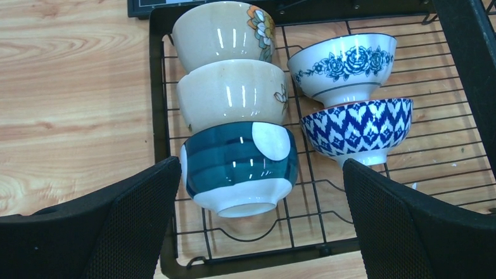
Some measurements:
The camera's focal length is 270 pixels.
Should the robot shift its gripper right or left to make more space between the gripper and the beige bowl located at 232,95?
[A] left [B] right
B

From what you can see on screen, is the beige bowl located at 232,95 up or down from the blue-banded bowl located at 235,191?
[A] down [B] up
B

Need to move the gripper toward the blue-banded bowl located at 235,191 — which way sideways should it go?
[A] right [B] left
B

